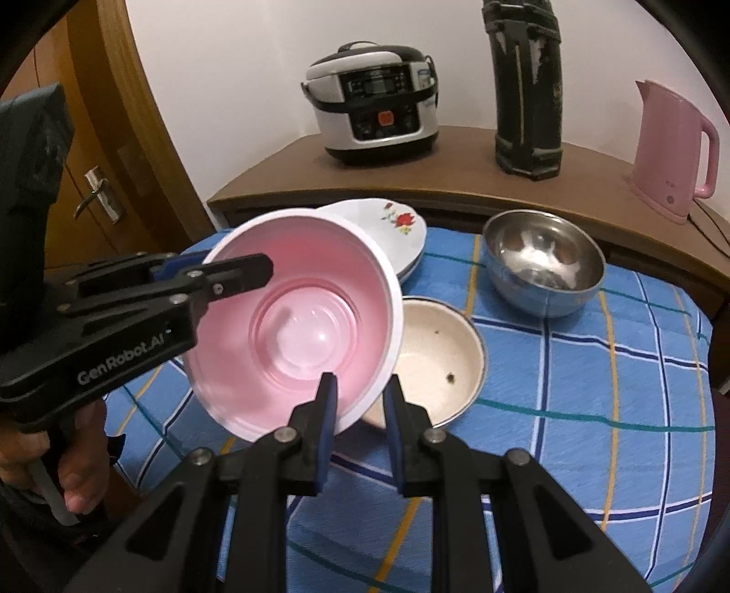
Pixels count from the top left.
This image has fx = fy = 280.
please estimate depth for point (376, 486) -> 0.179 metres
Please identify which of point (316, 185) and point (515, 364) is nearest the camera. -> point (515, 364)
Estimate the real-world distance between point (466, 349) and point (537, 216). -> 0.184 metres
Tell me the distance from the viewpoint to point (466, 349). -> 0.218 metres
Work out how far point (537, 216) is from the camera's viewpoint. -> 0.253 metres
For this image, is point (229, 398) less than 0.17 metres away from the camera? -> yes
